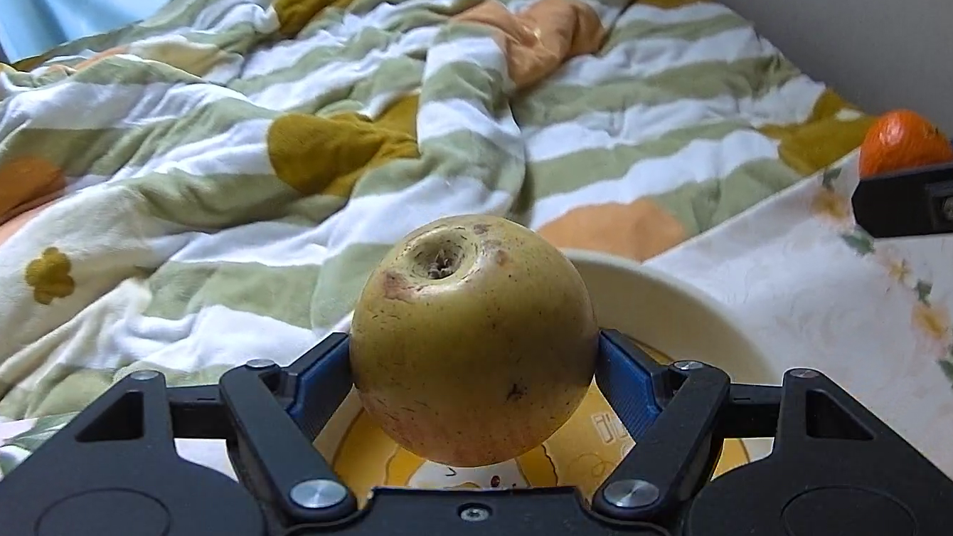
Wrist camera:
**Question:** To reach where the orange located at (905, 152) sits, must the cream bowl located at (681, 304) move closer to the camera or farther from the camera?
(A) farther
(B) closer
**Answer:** (B) closer

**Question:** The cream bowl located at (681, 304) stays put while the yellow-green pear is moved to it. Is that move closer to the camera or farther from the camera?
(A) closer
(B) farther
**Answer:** (B) farther

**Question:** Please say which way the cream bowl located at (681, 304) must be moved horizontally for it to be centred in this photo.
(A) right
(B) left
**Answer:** (B) left

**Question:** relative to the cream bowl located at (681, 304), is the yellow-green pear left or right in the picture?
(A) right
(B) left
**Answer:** (B) left

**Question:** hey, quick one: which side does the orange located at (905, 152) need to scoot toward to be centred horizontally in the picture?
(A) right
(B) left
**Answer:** (B) left

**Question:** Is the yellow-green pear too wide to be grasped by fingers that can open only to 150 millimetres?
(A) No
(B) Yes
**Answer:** (A) No

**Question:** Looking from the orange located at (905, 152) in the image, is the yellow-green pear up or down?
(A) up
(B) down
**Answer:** (B) down

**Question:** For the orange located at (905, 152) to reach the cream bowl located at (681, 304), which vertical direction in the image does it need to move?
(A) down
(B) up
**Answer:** (A) down

